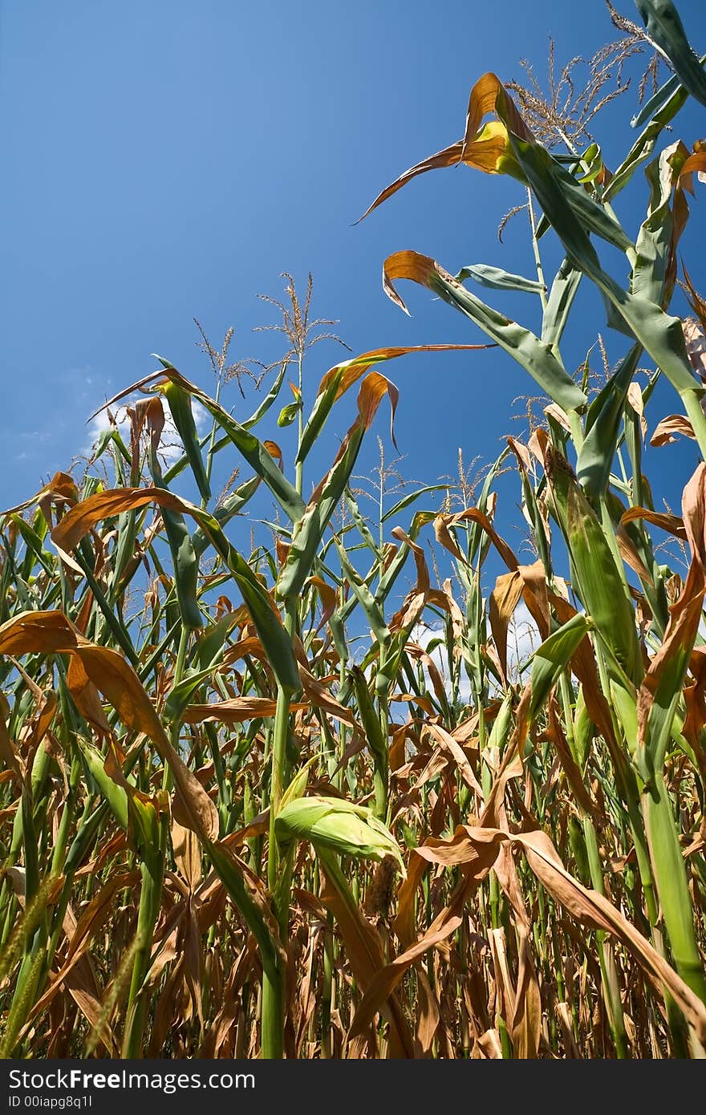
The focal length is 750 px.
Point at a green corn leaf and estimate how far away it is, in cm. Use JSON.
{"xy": [488, 323], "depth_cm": 150.5}
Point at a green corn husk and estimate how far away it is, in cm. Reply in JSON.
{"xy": [337, 828], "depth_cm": 123.6}
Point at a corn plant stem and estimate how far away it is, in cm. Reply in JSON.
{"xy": [272, 868], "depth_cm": 141.9}
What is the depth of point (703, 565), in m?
1.170
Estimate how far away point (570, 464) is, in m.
1.412
